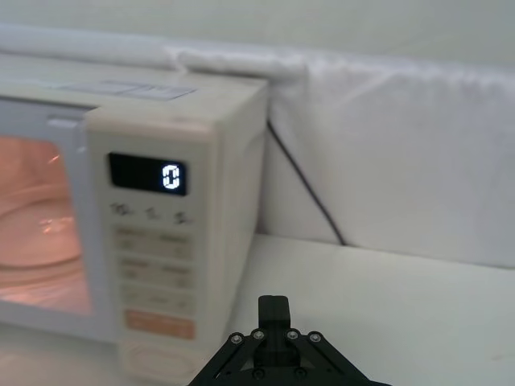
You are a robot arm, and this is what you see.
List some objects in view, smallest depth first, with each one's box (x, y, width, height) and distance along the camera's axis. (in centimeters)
white microwave oven: [0, 55, 267, 328]; 20.7 cm
white cloth: [0, 25, 515, 242]; 45.6 cm
black power cord: [267, 121, 80, 125]; 51.0 cm

